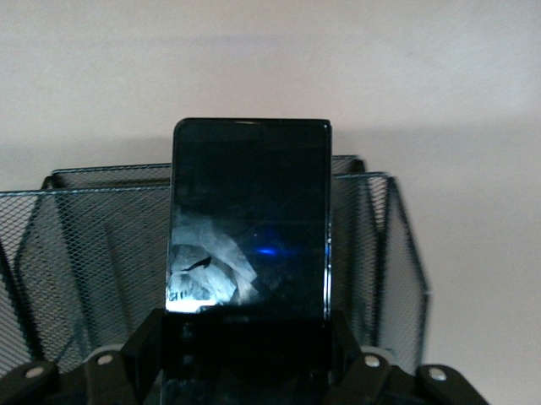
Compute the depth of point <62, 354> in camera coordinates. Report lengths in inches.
9.6 in.
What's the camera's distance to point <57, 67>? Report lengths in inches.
8.9 in.
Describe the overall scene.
A dark phone stands upright in front of black mesh containers, with its glossy screen facing the camera and showing reflections. A plain pale wall fills the background. Black gripper parts with round metal fasteners reach in from the bottom edge.
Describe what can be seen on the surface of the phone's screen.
The dark, glossy screen shows a pale, blurry reflection at the lower left and a small blue glow.
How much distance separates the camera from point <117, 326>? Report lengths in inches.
11.4 in.
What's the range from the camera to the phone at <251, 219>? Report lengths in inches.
5.6 in.
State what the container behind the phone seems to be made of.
Black metal mesh
